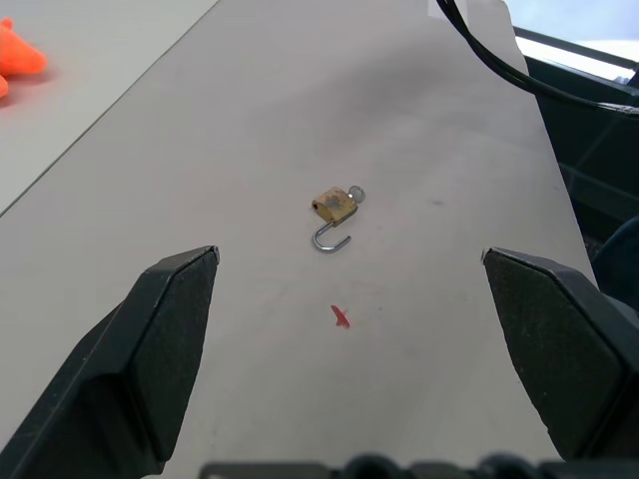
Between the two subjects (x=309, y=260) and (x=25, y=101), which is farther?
(x=25, y=101)

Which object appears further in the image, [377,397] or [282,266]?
[282,266]

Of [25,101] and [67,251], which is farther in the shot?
[25,101]

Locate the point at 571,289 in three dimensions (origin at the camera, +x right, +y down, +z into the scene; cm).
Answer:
(4.7, 0.9, 7.2)

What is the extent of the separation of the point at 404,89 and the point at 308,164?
0.158 meters

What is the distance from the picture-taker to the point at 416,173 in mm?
312

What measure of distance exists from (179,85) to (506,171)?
0.989 feet

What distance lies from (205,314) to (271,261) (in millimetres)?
152

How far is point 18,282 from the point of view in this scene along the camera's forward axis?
22.1 centimetres

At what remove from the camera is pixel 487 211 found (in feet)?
0.956

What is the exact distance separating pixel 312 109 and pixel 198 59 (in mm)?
141

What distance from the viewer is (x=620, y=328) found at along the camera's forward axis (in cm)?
6.4

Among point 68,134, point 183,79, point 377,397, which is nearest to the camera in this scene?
point 377,397

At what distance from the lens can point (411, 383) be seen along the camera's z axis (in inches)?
7.80

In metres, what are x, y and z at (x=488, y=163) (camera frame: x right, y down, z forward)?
(0.144, -0.066, 0.330)

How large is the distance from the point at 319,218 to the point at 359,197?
0.037 metres

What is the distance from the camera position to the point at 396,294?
0.237 meters

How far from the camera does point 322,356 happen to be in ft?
0.678

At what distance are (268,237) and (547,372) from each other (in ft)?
0.651

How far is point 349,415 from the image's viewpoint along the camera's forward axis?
0.187 metres

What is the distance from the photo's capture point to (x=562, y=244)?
0.277 m

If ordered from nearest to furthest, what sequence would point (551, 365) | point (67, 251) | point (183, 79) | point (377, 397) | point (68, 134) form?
point (551, 365) < point (377, 397) < point (67, 251) < point (68, 134) < point (183, 79)

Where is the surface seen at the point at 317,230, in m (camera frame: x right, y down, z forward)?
(0.000, -0.008, 0.264)
